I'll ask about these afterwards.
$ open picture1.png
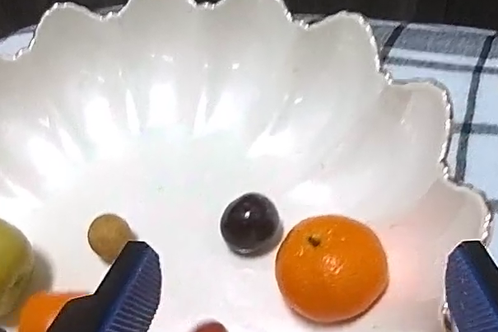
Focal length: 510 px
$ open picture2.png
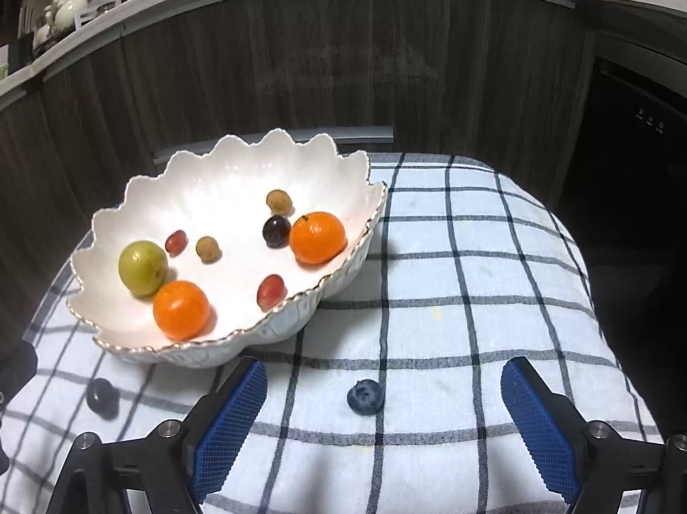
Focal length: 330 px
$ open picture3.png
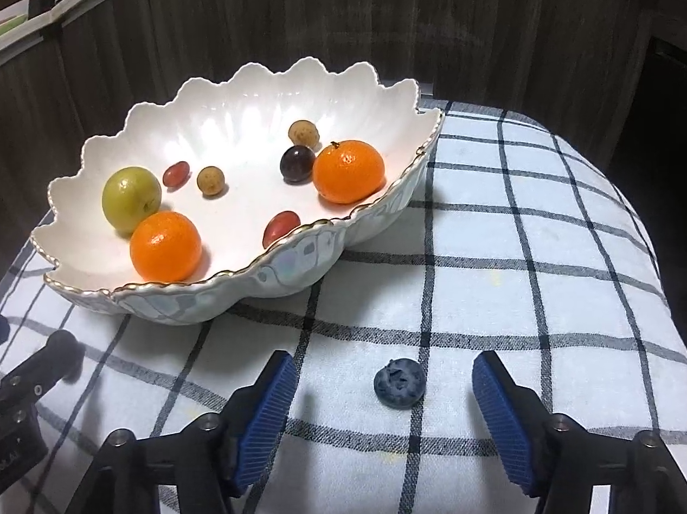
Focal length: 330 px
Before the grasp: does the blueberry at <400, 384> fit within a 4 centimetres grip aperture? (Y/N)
Y.
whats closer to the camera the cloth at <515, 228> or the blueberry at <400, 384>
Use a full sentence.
Depth-wise, of the cloth at <515, 228> and the blueberry at <400, 384>, the nearer is the blueberry.
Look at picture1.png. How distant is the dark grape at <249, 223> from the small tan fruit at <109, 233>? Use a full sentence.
A straight line from the small tan fruit at <109, 233> to the dark grape at <249, 223> would be 6.7 centimetres long.
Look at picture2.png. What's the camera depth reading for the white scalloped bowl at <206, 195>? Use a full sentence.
The image puts the white scalloped bowl at <206, 195> at a depth of 33.3 centimetres.
